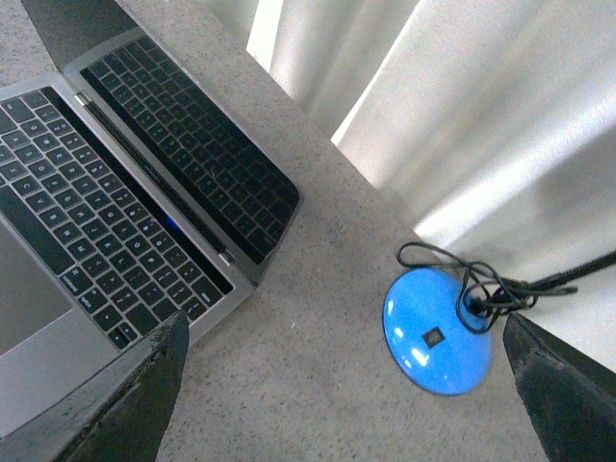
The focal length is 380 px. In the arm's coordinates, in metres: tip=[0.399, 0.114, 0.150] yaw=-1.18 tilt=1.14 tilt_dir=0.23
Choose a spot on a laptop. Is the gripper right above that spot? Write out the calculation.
Laptop: pixel (144, 211)
Where the gripper would land: (204, 431)
Offset right in the image ≈ -0.087 m
Offset up in the image ≈ 0.178 m
Image right, in the arm's axes = (cos(yaw), sin(yaw)) = (cos(-1.18), sin(-1.18)) = (0.381, -0.925)
Image up, in the arm's axes = (-sin(yaw), cos(yaw)) = (0.925, 0.381)
Move = offset right · image right + offset up · image up = -0.087 · (0.381, -0.925) + 0.178 · (0.925, 0.381) = (0.132, 0.148) m
New position = tip + move = (0.399, 0.114) + (0.132, 0.148) = (0.531, 0.262) m
Length of the move = √(0.132² + 0.148²) = 0.198 m
Lined up (within 0.02 m)? 0.198 ≥ 0.02, so no
